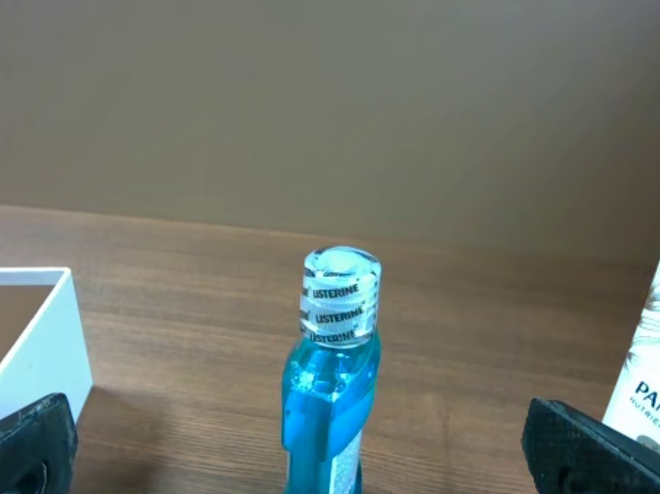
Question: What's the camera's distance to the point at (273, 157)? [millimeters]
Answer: 592

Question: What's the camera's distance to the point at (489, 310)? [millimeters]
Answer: 491

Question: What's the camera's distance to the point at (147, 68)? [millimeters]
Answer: 554

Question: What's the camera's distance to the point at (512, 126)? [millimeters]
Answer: 554

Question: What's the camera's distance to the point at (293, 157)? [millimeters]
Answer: 590

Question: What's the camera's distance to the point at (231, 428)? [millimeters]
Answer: 326

